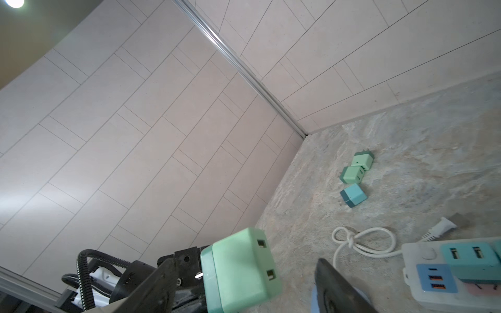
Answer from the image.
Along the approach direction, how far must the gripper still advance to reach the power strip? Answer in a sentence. It's 2.8 inches.
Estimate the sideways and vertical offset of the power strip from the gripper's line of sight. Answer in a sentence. Move 10.5 inches to the right and 6.0 inches down.
